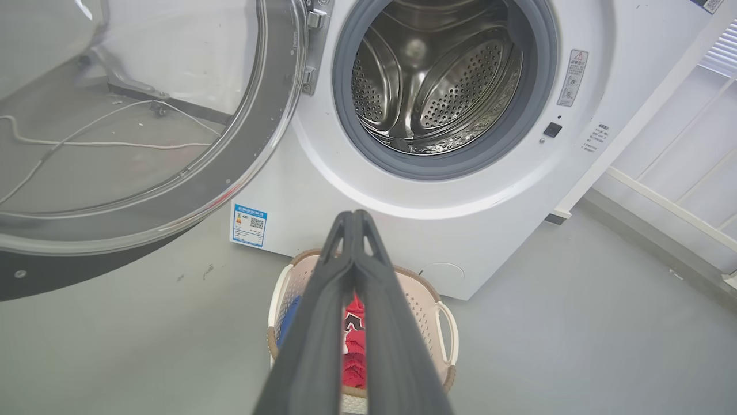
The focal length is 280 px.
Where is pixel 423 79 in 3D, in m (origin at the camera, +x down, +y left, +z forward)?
(-0.329, -0.158, 0.772)

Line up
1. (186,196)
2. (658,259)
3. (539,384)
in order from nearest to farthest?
(186,196)
(539,384)
(658,259)

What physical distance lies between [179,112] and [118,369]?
44.1 cm

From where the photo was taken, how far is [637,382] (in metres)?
0.705

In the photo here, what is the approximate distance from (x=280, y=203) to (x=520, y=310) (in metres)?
0.724

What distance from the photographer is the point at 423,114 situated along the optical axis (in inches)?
31.65

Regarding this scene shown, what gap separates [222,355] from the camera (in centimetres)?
48.7

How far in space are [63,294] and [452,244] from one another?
29.32 inches

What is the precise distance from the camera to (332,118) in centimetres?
47.8

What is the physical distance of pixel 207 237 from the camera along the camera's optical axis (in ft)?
2.197

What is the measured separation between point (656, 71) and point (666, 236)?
184.2 centimetres

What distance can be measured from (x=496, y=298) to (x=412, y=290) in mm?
373

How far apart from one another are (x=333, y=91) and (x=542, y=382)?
778 mm

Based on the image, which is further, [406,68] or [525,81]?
[406,68]

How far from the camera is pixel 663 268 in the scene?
4.162 ft

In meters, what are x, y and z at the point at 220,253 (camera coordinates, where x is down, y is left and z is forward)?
(0.127, 0.335, 0.645)

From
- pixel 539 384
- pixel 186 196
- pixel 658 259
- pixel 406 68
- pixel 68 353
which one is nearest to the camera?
pixel 186 196

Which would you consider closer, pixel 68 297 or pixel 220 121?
pixel 220 121

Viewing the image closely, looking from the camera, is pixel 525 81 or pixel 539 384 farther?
pixel 539 384

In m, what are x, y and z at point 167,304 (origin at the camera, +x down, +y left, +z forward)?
(0.201, 0.378, 0.524)

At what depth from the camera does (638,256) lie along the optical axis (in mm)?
1289

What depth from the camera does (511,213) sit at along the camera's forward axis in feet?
1.801

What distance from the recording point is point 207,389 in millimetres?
442
